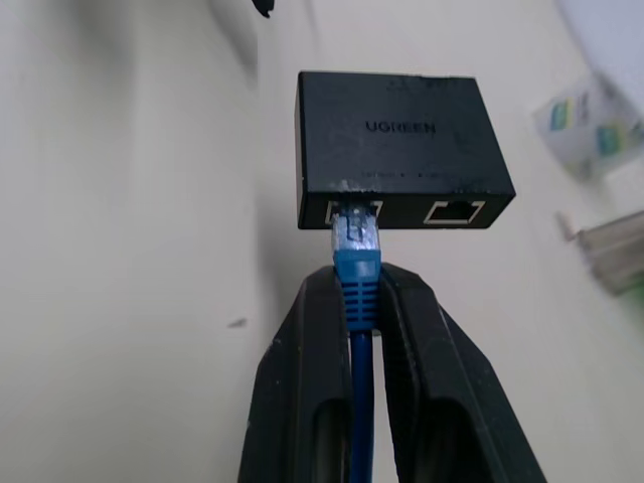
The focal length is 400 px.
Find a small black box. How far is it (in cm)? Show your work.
Location: (404, 145)
Edges: (297, 150), (499, 150)
Span in pixels = 499 - 297 = 202 px
Physical span: about 5.5 cm
Distance = focal length * physical span / span in pixels = 400 * 5.5 / 202 = 10.9 cm
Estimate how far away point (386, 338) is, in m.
0.081
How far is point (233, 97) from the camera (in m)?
0.188
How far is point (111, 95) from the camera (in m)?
0.152
